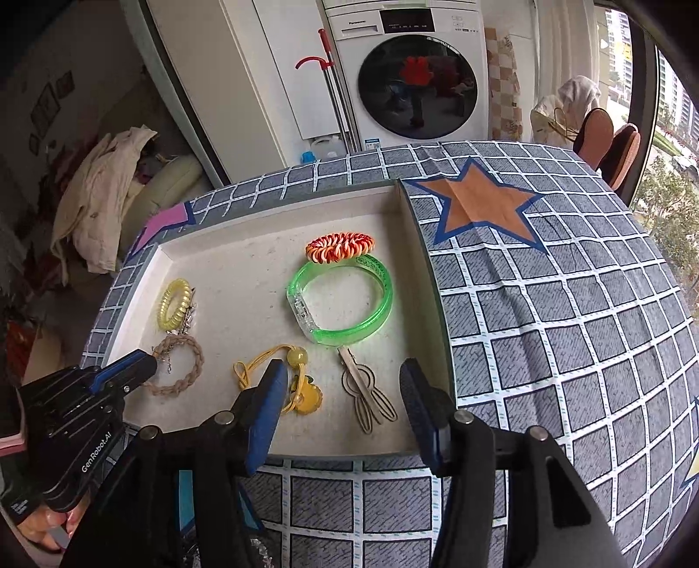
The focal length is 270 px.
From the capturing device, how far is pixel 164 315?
229mm

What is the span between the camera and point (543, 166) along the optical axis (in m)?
0.248

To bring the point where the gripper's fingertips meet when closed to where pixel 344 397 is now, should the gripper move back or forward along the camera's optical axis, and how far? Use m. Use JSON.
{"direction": "forward", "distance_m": 0.026}

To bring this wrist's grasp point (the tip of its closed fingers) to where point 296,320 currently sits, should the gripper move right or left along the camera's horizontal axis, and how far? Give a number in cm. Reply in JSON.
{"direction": "left", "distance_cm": 3.5}

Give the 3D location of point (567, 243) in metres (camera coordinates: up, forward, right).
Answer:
(0.051, 0.178, 0.206)

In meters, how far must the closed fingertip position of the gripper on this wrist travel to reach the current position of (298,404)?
0.045

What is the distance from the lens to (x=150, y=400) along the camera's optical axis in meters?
0.182

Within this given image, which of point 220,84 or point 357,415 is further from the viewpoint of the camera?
point 220,84

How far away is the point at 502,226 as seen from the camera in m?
0.208

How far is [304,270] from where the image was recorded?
0.665ft

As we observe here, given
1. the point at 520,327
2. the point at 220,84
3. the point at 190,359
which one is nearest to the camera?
the point at 520,327

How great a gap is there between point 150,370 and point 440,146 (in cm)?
40.7

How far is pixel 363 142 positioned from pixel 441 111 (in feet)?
1.253

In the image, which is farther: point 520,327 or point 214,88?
point 214,88

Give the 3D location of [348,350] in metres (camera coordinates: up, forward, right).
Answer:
(-0.033, 0.169, 0.004)

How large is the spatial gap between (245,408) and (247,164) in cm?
106.1

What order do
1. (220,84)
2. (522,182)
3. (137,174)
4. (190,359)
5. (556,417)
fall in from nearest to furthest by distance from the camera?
(556,417) < (190,359) < (522,182) < (220,84) < (137,174)

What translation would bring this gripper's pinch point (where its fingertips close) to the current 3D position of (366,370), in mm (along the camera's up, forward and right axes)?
(-8, 33, 14)

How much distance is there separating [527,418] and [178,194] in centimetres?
108.0

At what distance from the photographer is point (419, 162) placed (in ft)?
0.954

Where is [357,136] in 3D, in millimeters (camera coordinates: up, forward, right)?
(689, 1001, 66)

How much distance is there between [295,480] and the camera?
5.19 inches

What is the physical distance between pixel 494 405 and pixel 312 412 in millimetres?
110

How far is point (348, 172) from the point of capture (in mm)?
308

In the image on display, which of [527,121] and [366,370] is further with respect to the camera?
[527,121]

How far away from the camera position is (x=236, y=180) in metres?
0.983

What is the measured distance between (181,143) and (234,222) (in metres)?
1.040
